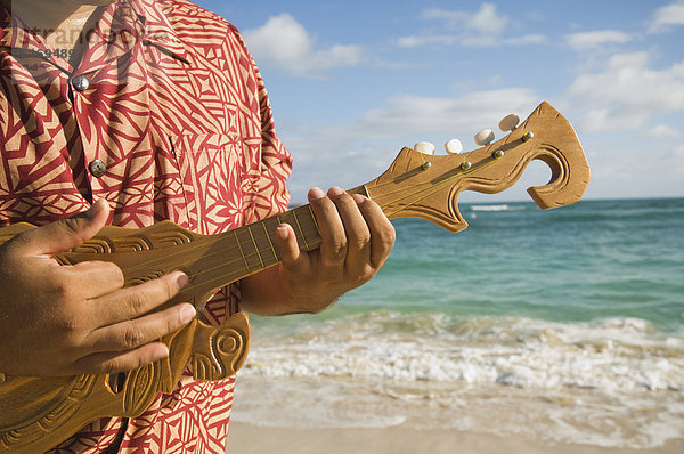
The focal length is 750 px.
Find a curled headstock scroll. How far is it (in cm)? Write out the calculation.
Pixel: (485, 172)
Edges: (371, 197), (580, 150)
Span in the image = √((580 - 371)² + (197 - 150)²) = 214 px
Physical span ≈ 19.0 cm
Distance from the camera = focal length × physical span / span in the image = 750 × 19.0 / 214 = 66.6 cm
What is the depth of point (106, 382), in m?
0.593
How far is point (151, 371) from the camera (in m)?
0.593
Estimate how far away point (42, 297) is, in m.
0.556
